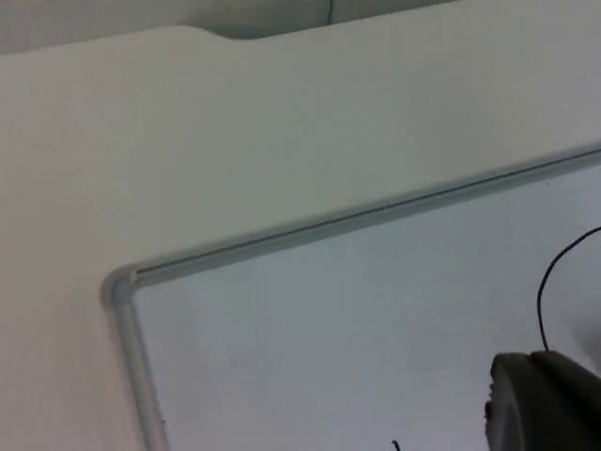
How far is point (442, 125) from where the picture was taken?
Looks like 16.8 in.
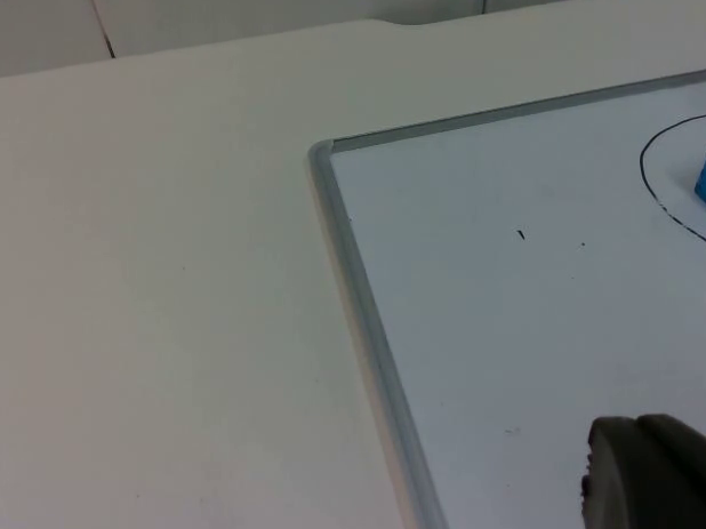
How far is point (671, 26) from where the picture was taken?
Looks like 27.4 in.
